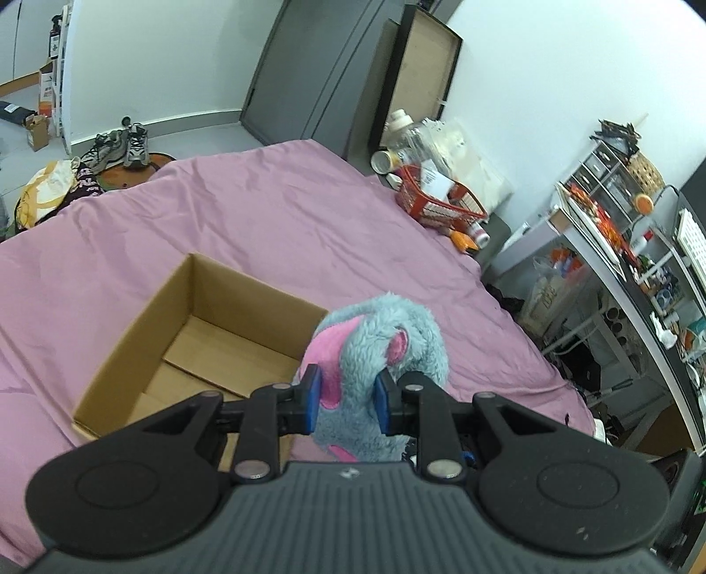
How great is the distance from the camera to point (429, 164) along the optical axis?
27.65 inches

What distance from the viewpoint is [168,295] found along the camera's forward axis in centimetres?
27.0

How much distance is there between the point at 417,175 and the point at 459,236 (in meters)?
0.17

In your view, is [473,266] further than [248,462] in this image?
Yes

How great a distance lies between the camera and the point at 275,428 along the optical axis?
0.08 metres

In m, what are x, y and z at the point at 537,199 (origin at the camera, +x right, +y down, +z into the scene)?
(0.586, -0.292, 0.869)

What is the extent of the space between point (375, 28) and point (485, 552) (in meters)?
1.33

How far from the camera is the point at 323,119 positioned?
4.035 ft

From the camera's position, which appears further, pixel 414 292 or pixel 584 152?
pixel 584 152

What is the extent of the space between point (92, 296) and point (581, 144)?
1139 mm

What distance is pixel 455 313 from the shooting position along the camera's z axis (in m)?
0.52

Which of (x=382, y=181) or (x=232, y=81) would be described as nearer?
(x=382, y=181)

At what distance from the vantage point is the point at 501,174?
2.986 ft

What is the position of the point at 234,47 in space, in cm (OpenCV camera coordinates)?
(-50.6, -109.4, 109.1)

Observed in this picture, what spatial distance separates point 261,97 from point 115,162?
76.7 cm

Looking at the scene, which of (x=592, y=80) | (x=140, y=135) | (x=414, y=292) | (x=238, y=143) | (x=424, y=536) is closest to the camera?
(x=424, y=536)

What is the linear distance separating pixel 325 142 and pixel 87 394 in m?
1.31

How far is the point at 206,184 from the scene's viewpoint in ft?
1.53

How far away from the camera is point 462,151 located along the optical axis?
87.2 centimetres

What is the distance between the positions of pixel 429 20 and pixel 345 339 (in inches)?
35.71

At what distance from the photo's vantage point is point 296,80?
1.21 meters

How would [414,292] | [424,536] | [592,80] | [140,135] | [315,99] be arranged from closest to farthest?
[424,536] < [414,292] < [592,80] < [140,135] < [315,99]

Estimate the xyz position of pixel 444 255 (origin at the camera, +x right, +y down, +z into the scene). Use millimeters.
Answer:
(182, -74, 605)
